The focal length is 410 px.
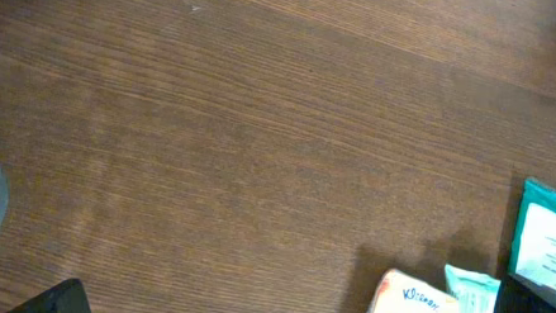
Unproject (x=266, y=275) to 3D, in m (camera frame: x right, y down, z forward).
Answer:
(-0.008, 0.085, 0.293)

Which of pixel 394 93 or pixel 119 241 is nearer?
pixel 119 241

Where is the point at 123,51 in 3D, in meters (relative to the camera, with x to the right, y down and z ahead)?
(-0.115, -0.078, 0.310)

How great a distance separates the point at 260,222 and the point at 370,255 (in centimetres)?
8.8

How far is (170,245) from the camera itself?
0.28m

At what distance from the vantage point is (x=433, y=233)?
32.5 centimetres

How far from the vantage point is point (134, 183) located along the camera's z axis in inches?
11.43

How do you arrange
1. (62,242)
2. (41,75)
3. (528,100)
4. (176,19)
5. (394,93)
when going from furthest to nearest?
(528,100)
(394,93)
(176,19)
(41,75)
(62,242)

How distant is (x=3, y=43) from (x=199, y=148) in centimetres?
15.5

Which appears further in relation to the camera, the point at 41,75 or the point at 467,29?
the point at 467,29

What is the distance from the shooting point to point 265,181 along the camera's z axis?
30.8cm

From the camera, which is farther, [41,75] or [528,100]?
[528,100]

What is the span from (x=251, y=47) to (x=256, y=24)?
0.070ft

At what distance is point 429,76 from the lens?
35.8 centimetres

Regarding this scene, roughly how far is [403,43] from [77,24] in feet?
0.87

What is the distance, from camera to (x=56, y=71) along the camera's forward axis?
11.69 inches

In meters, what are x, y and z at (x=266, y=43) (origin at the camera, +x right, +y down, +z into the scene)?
(-0.009, -0.091, 0.335)

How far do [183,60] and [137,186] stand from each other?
10.2 centimetres

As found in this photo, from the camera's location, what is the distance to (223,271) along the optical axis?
288mm

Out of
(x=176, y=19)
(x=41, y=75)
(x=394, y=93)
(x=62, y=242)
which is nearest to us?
(x=62, y=242)

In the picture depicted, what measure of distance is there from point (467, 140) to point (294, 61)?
16.6 cm

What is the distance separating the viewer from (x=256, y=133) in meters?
0.32

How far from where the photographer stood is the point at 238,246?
0.29 meters
